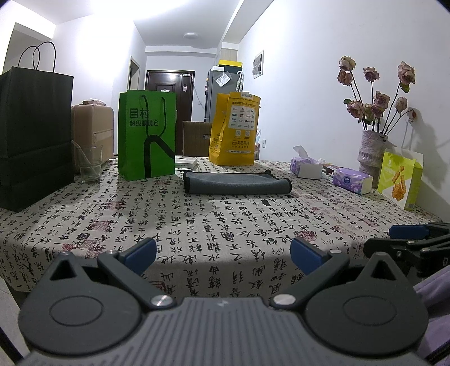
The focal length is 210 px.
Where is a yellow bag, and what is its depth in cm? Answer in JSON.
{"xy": [235, 124], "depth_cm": 80.9}
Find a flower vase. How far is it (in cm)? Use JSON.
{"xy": [372, 147], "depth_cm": 70.1}
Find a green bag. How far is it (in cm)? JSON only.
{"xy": [146, 125], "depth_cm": 57.3}
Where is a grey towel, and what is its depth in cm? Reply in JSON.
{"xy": [197, 183], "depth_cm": 51.3}
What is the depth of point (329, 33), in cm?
100.4
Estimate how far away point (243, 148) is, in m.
0.87
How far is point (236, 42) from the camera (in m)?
3.35
